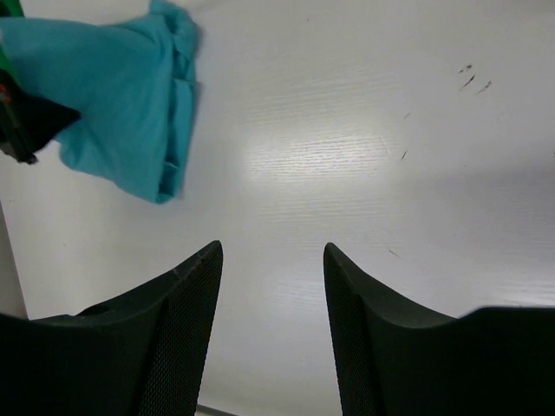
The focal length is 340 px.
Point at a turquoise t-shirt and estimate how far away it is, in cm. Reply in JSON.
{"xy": [121, 95], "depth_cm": 41.2}
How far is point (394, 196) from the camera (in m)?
0.33
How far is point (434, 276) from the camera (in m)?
0.33
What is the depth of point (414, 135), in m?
0.32
